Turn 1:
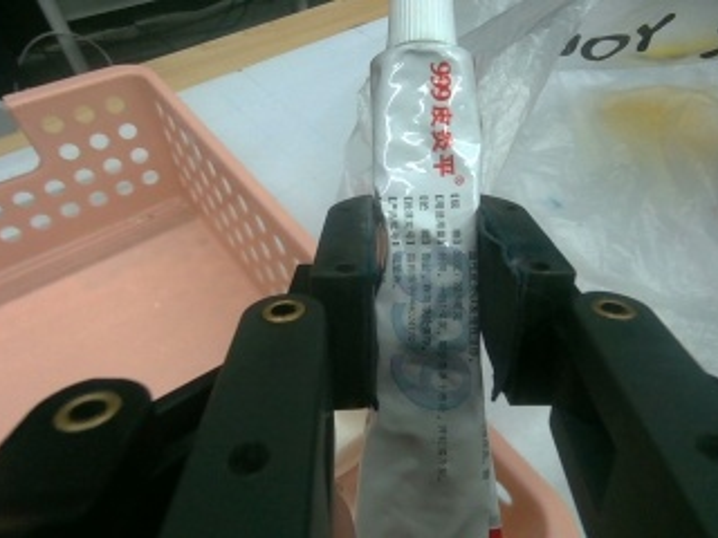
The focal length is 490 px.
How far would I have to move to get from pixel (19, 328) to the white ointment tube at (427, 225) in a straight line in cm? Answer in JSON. {"answer_cm": 25.2}
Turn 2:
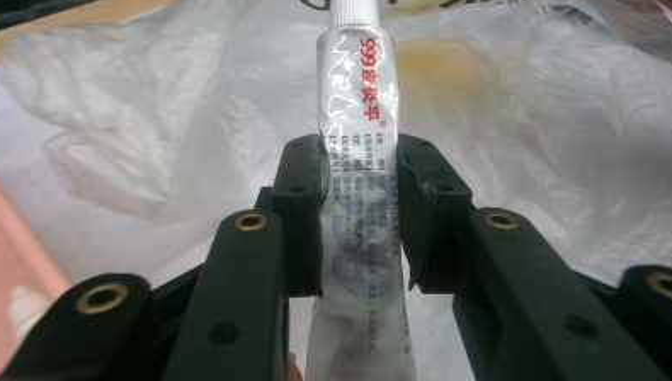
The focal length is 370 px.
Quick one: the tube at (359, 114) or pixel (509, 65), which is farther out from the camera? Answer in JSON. {"answer": "pixel (509, 65)"}
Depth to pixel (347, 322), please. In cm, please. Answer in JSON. {"answer_cm": 9.0}
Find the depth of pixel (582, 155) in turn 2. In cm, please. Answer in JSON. {"answer_cm": 27.3}
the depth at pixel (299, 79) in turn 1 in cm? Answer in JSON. {"answer_cm": 39.9}
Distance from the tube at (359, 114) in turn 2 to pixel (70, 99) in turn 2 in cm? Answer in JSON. {"answer_cm": 29.6}
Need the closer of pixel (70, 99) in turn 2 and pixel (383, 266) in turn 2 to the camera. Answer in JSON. {"answer": "pixel (383, 266) in turn 2"}
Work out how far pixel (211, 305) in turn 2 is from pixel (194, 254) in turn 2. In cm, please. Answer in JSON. {"answer_cm": 17.0}
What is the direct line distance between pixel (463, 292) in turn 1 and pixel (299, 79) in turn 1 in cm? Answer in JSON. {"answer_cm": 35.1}
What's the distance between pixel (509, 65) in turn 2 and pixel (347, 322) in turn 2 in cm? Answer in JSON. {"answer_cm": 32.2}
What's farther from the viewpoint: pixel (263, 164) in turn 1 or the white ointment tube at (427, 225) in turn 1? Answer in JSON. {"answer": "pixel (263, 164) in turn 1"}
